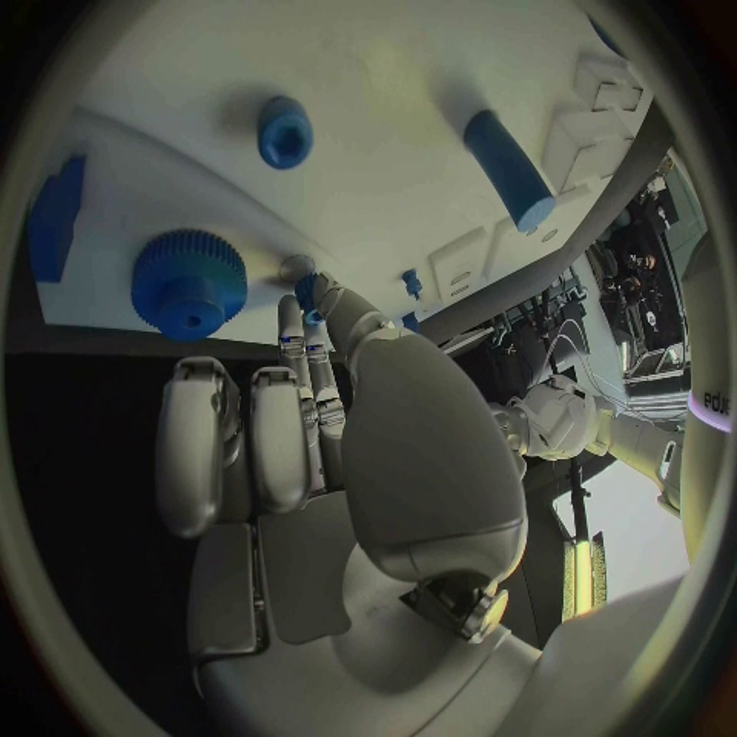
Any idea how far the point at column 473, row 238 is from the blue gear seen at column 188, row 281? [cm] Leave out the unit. 19.5
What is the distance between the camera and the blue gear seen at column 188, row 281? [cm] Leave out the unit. 6.9
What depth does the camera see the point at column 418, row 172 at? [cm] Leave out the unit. 8.2
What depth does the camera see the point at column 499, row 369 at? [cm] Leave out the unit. 202.5
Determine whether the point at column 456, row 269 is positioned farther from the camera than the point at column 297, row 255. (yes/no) yes
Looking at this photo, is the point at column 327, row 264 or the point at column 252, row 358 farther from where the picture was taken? point at column 252, row 358
